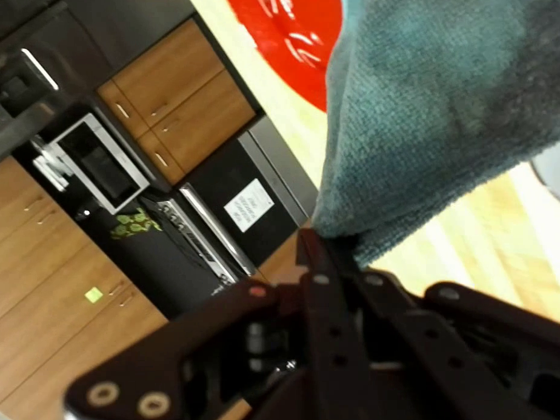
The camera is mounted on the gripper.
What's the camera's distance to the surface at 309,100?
0.46 meters
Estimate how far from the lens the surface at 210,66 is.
2.84 meters
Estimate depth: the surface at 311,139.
0.57 meters
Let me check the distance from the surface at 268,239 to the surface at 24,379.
1.83 meters
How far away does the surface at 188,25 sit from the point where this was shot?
2.74 meters
